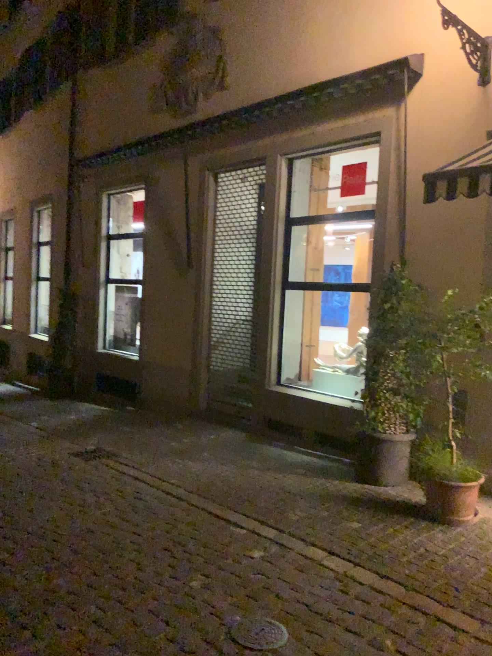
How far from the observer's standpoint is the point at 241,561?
3.69 meters

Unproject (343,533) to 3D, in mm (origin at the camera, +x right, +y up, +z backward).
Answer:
(748, -1613, -4164)

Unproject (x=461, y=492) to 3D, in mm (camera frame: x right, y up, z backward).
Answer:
(1687, -1336, -4273)

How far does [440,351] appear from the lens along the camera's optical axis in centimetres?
444

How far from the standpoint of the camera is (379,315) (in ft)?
15.4

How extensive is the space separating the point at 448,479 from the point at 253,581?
1.75m

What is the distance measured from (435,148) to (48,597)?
4.01m

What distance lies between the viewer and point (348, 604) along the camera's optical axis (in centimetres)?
319

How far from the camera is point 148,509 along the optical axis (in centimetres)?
452

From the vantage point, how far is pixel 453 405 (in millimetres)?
4535

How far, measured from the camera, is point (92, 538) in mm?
3928

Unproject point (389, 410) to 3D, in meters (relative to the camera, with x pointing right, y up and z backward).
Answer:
(1.15, -0.71, -4.38)

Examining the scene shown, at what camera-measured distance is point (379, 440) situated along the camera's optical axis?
15.3 feet

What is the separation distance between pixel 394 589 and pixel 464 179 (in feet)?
9.22

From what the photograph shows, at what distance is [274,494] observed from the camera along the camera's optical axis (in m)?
4.86

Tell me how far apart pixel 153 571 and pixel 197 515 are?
3.23 feet
